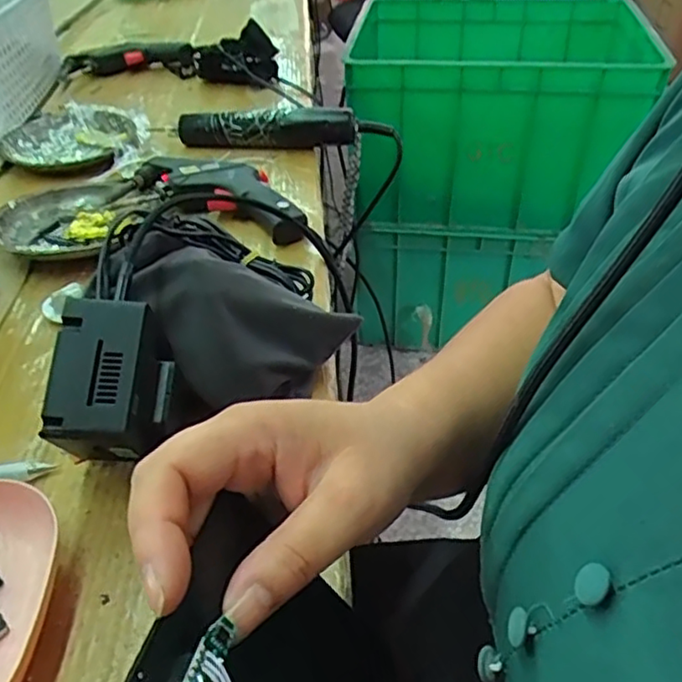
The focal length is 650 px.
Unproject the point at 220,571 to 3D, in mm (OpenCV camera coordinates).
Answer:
(-40, 77, 219)

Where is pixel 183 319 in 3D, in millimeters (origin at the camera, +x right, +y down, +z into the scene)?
(-103, -14, 426)

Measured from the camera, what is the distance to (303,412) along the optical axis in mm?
247

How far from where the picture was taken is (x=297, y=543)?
0.725 ft

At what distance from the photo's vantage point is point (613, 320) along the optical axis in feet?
0.755

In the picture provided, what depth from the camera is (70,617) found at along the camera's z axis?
32.9 cm

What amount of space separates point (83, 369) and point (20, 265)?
289 millimetres

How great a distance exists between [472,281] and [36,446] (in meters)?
1.225

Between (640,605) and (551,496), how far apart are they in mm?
48

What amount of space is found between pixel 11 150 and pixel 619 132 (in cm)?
99.0

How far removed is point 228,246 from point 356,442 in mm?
286

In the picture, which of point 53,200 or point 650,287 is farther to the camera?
point 53,200

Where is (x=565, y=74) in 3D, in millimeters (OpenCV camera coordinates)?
(395, -470, 1152)

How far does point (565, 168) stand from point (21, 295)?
102.5 centimetres

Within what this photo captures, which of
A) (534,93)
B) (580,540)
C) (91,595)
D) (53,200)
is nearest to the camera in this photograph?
(580,540)

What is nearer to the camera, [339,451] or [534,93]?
[339,451]

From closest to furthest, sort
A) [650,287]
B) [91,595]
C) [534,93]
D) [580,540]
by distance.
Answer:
[580,540], [650,287], [91,595], [534,93]

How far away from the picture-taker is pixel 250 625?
0.210 meters

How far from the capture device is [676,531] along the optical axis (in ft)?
0.594

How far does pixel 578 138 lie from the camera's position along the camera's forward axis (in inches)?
47.75

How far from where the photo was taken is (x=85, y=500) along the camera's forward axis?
38.4 cm

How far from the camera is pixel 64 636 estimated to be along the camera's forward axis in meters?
0.322

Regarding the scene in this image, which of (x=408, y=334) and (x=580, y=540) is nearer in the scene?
(x=580, y=540)
